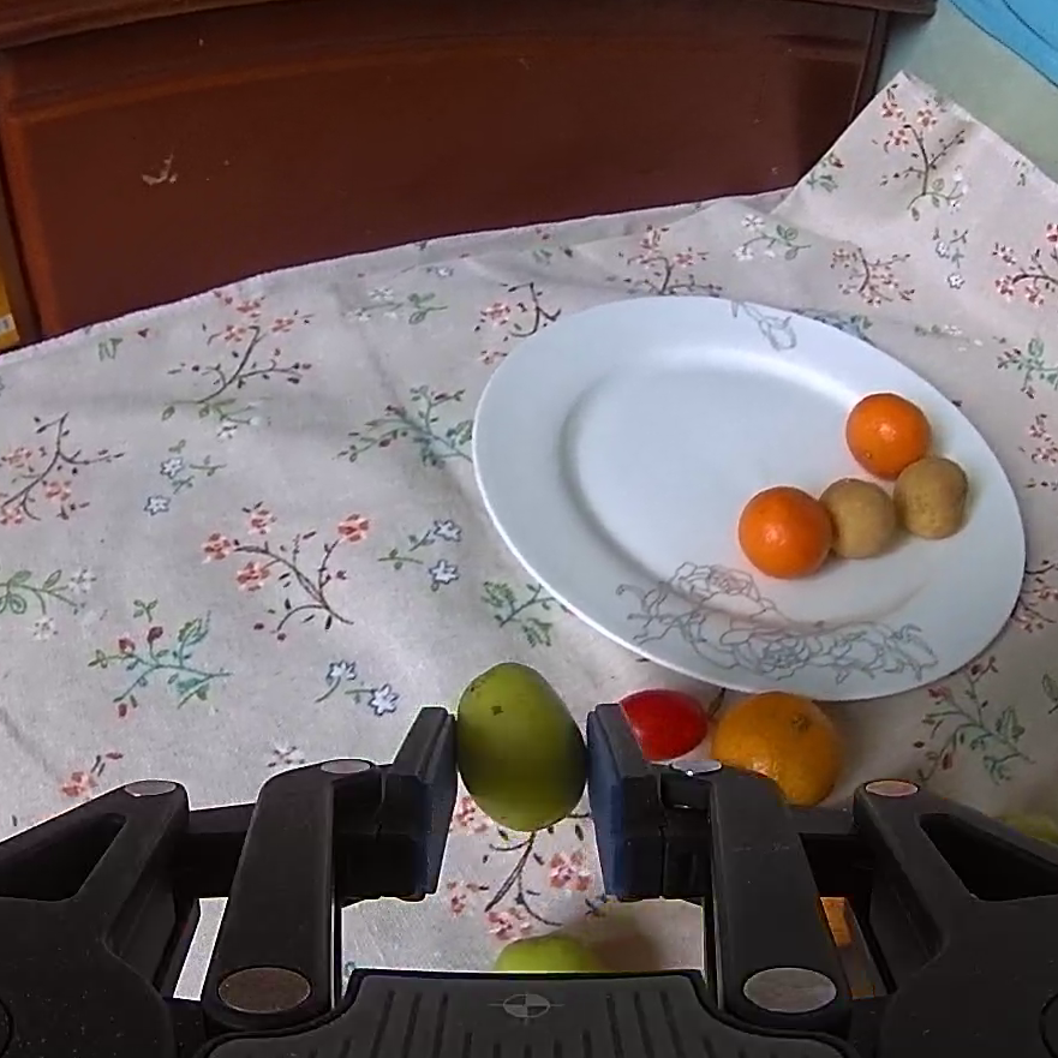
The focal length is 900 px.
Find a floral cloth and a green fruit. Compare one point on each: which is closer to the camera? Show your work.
Floral cloth: pixel (197, 542), depth ≈ 28.1 cm
Green fruit: pixel (516, 742), depth ≈ 14.0 cm
Depths: 14.0 < 28.1
Answer: green fruit
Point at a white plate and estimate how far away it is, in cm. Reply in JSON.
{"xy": [623, 438], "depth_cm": 32.7}
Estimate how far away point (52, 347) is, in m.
0.34
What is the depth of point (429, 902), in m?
0.20
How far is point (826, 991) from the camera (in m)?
0.06
